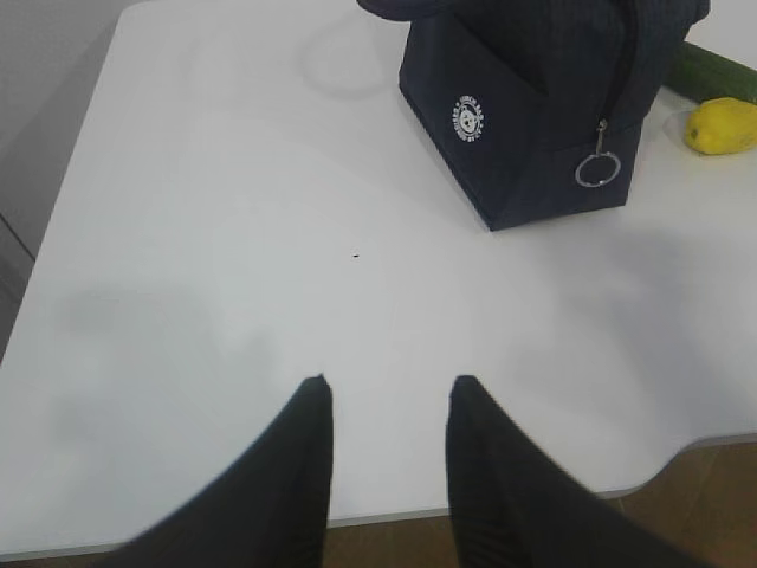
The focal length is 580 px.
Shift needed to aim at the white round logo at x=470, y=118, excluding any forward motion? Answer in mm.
66mm to the right / 20mm up.
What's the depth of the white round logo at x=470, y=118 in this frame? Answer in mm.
Approx. 448mm.
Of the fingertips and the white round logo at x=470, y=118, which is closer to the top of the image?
The white round logo at x=470, y=118.
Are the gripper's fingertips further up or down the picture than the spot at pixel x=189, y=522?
Up.
